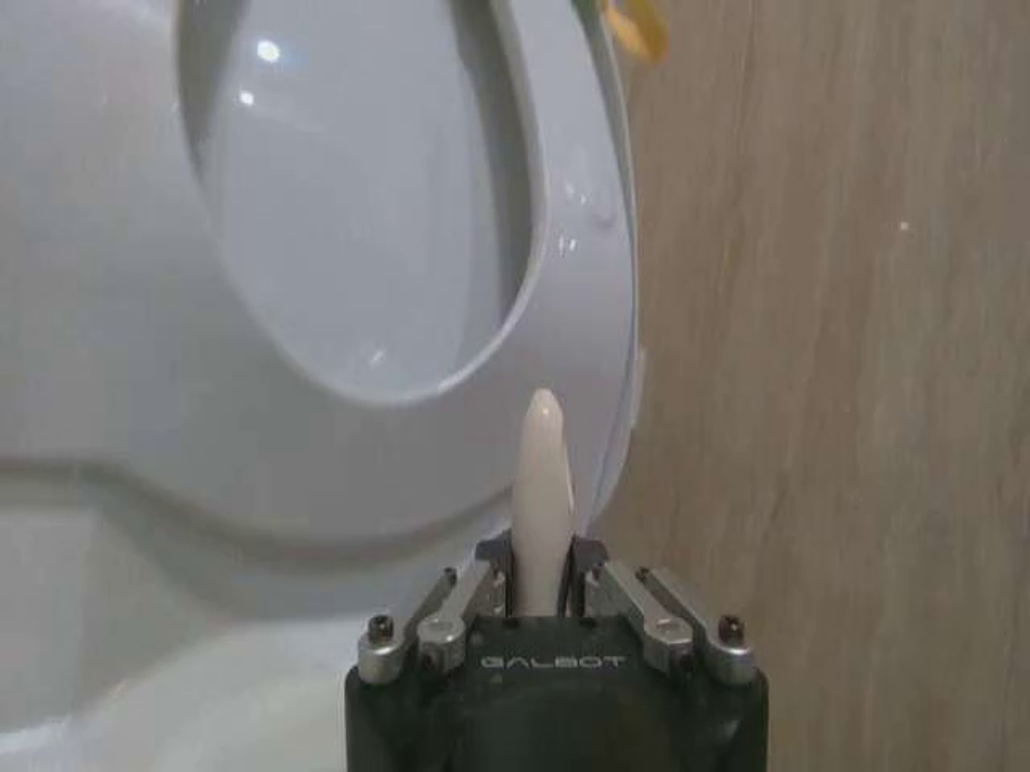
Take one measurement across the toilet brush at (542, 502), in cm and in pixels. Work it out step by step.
Physical size ≈ 2.2 cm
Edges: (514, 502), (575, 502)
Size in pixels = 575 − 514 = 61 px
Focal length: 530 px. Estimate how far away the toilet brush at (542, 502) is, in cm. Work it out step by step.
Depth = focal length × physical size ÷ size in pixels = 530 × 2.2 ÷ 61 = 19.1 cm
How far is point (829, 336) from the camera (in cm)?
55.9
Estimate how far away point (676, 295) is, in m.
0.719
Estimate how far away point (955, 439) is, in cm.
46.6
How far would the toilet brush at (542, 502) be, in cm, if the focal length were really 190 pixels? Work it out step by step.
Depth = focal length × physical size ÷ size in pixels = 190 × 2.2 ÷ 61 = 6.9 cm
